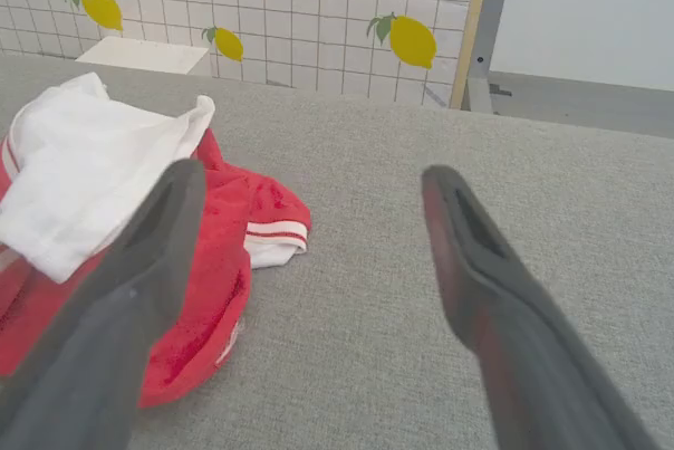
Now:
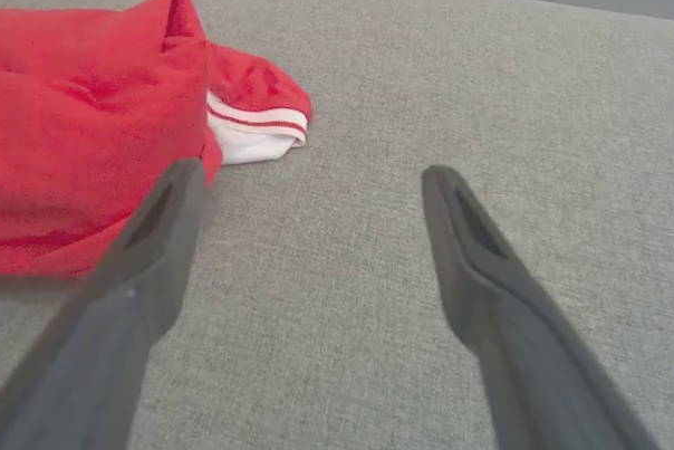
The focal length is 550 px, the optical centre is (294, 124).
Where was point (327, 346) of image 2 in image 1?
[326, 428]
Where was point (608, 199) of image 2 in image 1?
[563, 297]
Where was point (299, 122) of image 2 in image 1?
[301, 232]
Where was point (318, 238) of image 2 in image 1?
[318, 334]
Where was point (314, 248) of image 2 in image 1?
[314, 343]
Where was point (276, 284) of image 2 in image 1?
[283, 374]
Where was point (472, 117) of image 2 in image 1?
hidden
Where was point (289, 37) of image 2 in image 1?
[291, 154]
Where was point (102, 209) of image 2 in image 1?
hidden
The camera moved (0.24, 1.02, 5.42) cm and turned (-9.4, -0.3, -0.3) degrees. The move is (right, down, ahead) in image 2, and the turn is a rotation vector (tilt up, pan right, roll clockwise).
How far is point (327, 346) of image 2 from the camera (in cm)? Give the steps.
In image 1: (326, 428)
Lens distortion: small
Without the rotation = (326, 428) rotated by (9.4, 0.3, 0.3) degrees = (325, 319)
Shift in y = 319 - 346 = -27 px
Pixels from centre = 319 - 124 = 195 px
Depth = (focal length × move down - pixels from centre × move ahead) / shift = (550 × 1.02 - 195 × 5.42) / (-27) = (561 - 1056.9) / (-27) = -495.9 / (-27) = 18.4 cm
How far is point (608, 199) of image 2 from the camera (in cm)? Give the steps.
In image 1: (563, 297)
Lens distortion: small
Without the rotation = (563, 297) rotated by (9.4, 0.3, 0.3) degrees = (556, 204)
Shift in x = 556 - 608 = -52 px
Pixels from centre = 556 - 294 = 262 px
Depth = (focal length × move right - pixels from centre × move ahead) / shift = (550 × 0.24 - 262 × 5.42) / (-52) = (132 - 1420.04) / (-52) = -1288.04 / (-52) = 24.8 cm
